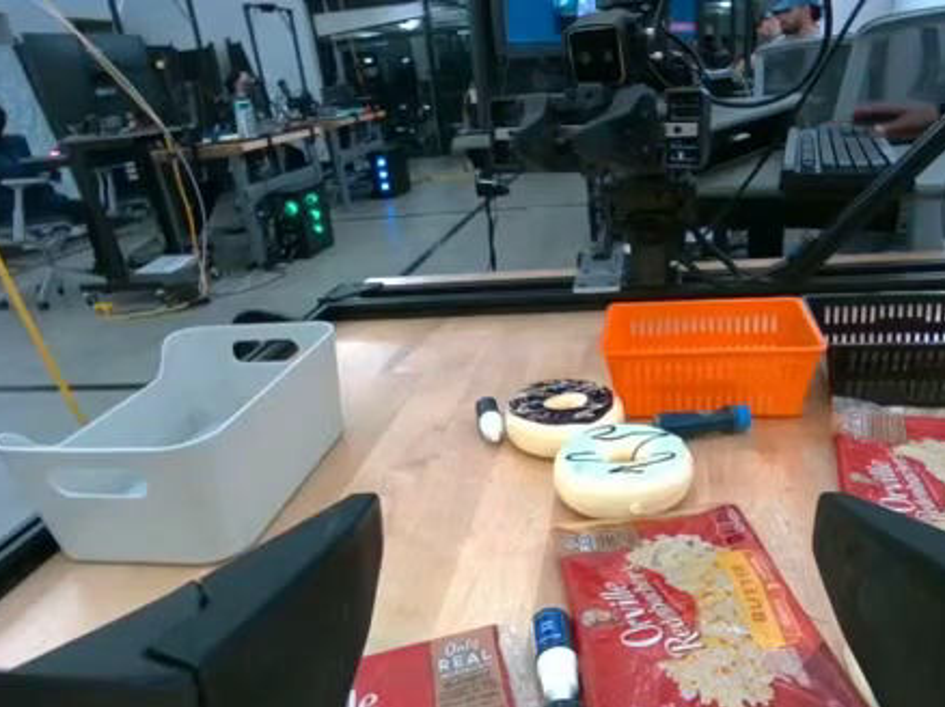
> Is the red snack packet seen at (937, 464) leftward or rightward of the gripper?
right
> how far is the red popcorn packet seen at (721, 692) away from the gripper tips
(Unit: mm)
approx. 196 mm
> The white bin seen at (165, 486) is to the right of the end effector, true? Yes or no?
no
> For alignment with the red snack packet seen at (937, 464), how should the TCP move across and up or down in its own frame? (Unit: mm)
right by 223 mm / down by 119 mm
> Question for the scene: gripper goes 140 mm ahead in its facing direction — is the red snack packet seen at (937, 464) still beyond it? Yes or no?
yes
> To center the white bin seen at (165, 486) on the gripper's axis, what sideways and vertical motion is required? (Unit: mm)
left by 210 mm / down by 119 mm
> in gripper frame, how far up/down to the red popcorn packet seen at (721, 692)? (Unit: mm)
down by 145 mm
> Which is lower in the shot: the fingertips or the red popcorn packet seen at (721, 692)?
the red popcorn packet seen at (721, 692)
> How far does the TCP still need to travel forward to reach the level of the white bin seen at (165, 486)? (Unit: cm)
approx. 23.9 cm
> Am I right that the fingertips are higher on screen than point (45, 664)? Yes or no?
yes
